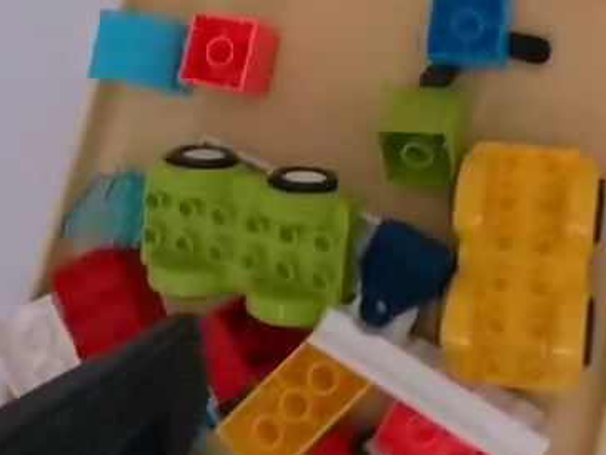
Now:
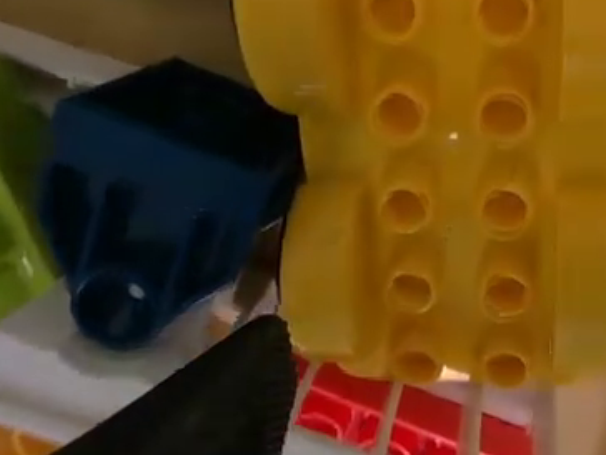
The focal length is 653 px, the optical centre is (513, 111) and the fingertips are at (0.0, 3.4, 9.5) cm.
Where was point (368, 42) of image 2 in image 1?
[494, 214]
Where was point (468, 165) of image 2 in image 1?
[526, 269]
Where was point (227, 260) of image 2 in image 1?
[420, 297]
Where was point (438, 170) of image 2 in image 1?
[514, 269]
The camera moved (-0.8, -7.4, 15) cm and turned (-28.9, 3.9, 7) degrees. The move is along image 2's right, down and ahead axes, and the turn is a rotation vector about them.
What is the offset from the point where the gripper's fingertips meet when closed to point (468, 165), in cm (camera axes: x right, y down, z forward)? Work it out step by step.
Match in image 1: (526, 269)
Lens distortion: small
Corrected for the turn = (526, 269) rotated by (28.9, -3.9, -7) degrees = (479, -67)
Disparity in y = -67 − 165 = -232 px
Pixels from centre = -67 − 111 = -178 px
Depth = (focal length × move down − pixels from centre × move ahead) / disparity = (653 × (-7.4) − (-178) × 15) / (-232) = (-4832.2 − (-2670)) / (-232) = -2162.2 / (-232) = 9.3 cm
Right of the camera = (x − centre x) × depth / focal length = (468 − 513) × 9.3 / 653 = -0.6 cm
Down from the camera = (y − centre y) × depth / focal length = (165 − 111) × 9.3 / 653 = 0.8 cm
From the fingertips = (right, down, depth) − fingertips = (-0.6, 0.8, 9.3) − (0.0, 3.4, 9.5) = (-0.6, -2.6, -0.2) cm
Is that point where the fingertips would close? no
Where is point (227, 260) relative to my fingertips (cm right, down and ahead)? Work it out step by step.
Match in image 1: (420, 297)
Lens distortion: small
Corrected for the turn = (420, 297) rotated by (28.9, -3.9, -7) degrees = (378, -26)
Disparity in y = -26 − 260 = -286 px
Pixels from centre = -26 − 111 = -137 px
Depth = (focal length × move down − pixels from centre × move ahead) / disparity = (653 × (-7.4) − (-137) × 15) / (-286) = (-4832.2 − (-2055)) / (-286) = -2777.2 / (-286) = 9.7 cm
Right of the camera = (x − centre x) × depth / focal length = (227 − 513) × 9.7 / 653 = -4.2 cm
Down from the camera = (y − centre y) × depth / focal length = (260 − 111) × 9.7 / 653 = 2.2 cm
From the fingertips = (right, down, depth) − fingertips = (-4.2, 2.2, 9.7) − (0.0, 3.4, 9.5) = (-4.2, -1.2, 0.2) cm
Is that point where the fingertips would close? maybe
